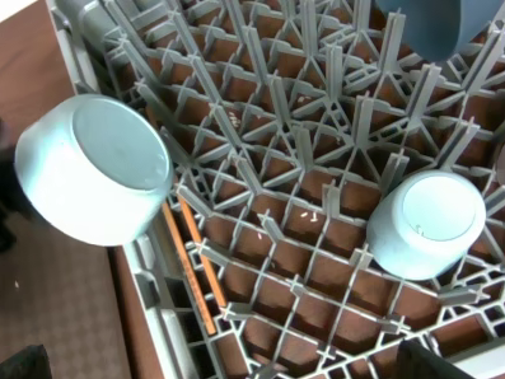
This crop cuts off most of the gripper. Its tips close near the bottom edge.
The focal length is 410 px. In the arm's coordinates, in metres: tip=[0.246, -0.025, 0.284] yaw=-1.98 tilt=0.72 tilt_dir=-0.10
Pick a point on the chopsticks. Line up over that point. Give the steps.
Chopsticks: pixel (207, 268)
Where the gripper would land: (306, 345)
Offset right in the picture: about -0.086 m
Offset up in the picture: about 0.067 m
Picture right, in the arm's axes = (cos(yaw), sin(yaw)) = (cos(-1.98), sin(-1.98)) = (-0.398, -0.917)
Picture up, in the arm's axes = (-sin(yaw), cos(yaw)) = (0.917, -0.398)
Move = offset right * picture right + offset up * picture up = -0.086 * (-0.398, -0.917) + 0.067 * (0.917, -0.398) = (0.096, 0.052) m
New position = tip + move = (0.246, -0.025) + (0.096, 0.052) = (0.342, 0.027) m
Length of the move = sqrt(0.096^2 + 0.052^2) = 0.109 m
Already lined up (within 0.02 m)? 0.109 >= 0.02, so no
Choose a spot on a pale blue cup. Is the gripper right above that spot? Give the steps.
Pale blue cup: pixel (430, 223)
Where the gripper would land: (306, 345)
Offset right in the picture: about 0.088 m
Offset up in the picture: about 0.079 m
Picture right, in the arm's axes = (cos(yaw), sin(yaw)) = (cos(-1.98), sin(-1.98)) = (-0.398, -0.917)
Picture up, in the arm's axes = (-sin(yaw), cos(yaw)) = (0.917, -0.398)
Move = offset right * picture right + offset up * picture up = 0.088 * (-0.398, -0.917) + 0.079 * (0.917, -0.398) = (0.037, -0.112) m
New position = tip + move = (0.246, -0.025) + (0.037, -0.112) = (0.283, -0.137) m
Length of the move = sqrt(0.037^2 + (-0.112)^2) = 0.118 m
Lined up (within 0.02 m)? 0.118 >= 0.02, so no
